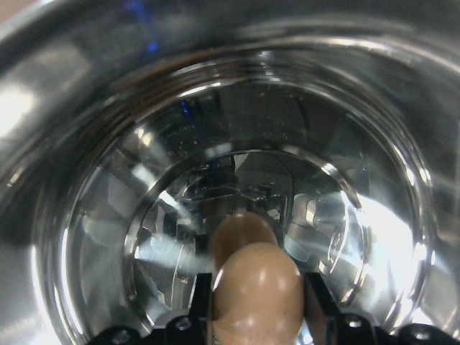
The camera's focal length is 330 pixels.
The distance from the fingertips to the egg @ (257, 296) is 1.1in.
